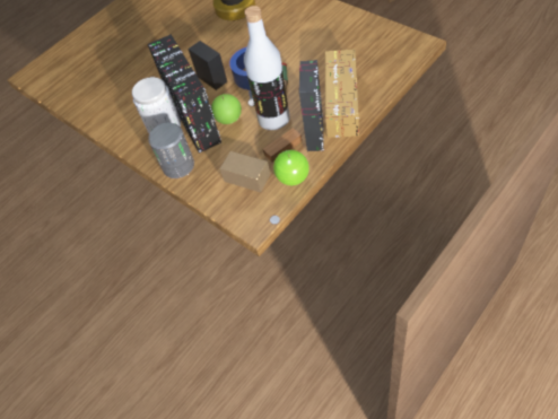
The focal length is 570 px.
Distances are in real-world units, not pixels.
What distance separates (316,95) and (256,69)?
0.14 metres

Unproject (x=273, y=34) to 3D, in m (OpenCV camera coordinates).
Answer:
(-0.013, -0.463, 1.492)

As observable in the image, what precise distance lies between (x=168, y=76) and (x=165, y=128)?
0.359 ft

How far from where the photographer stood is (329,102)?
1233 millimetres

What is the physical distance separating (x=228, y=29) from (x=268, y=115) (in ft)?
1.30

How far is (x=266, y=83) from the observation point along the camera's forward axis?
3.881ft

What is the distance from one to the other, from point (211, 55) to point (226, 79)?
3.38 inches

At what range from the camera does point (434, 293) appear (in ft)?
3.01

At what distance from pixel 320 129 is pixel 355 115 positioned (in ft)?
0.27

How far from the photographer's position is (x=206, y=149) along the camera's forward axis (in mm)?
1295

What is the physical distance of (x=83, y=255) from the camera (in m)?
2.14

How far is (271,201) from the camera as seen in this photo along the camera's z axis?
119.5 centimetres

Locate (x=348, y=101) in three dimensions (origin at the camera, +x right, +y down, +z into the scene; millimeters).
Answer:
(150, -235, 1227)

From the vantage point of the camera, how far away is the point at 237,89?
4.573 feet

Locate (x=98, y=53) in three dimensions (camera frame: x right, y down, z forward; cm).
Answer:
(-49.4, -42.7, 154.3)

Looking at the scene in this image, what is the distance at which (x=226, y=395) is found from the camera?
1.78 metres

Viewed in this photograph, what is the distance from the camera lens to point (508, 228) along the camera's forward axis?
1.30 meters
